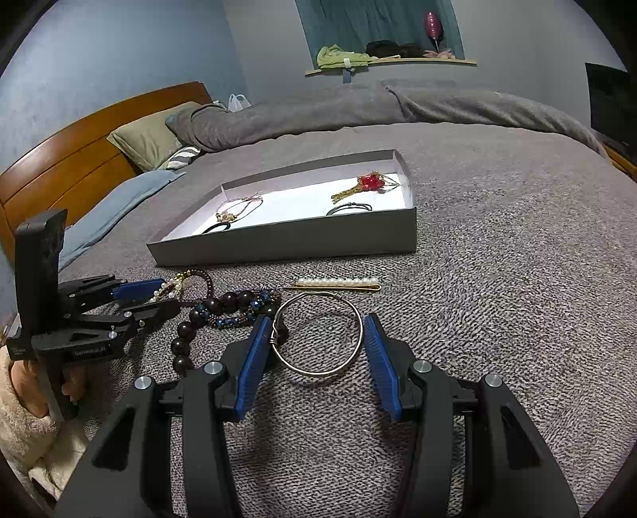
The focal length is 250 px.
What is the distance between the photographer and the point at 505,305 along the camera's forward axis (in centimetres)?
10.7

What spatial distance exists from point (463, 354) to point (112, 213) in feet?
3.031

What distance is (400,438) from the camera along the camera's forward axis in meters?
0.088

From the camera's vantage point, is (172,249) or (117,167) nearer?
(172,249)

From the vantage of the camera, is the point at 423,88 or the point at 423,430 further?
the point at 423,88

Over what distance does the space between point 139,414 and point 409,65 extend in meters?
2.480

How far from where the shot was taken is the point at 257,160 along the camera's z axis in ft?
2.020

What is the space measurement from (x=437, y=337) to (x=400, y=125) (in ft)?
2.207

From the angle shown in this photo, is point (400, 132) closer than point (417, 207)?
No

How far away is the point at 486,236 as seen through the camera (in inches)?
6.26

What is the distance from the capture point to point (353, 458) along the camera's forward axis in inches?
3.47

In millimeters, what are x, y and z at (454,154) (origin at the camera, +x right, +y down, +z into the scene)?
(239, -183, 342)

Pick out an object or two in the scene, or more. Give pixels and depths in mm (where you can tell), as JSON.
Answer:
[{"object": "grey blanket", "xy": [517, 279], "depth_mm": 116}, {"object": "silver hoop", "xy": [318, 334]}, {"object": "pearl bar clip", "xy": [339, 283], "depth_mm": 162}, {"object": "wooden headboard", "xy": [80, 159]}]

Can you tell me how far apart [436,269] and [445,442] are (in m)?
0.123

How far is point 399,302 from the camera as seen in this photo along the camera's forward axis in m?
0.136

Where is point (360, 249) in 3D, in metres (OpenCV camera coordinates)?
(0.034, -0.009, 0.181)

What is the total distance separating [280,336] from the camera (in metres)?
0.135

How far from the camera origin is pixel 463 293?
0.125m
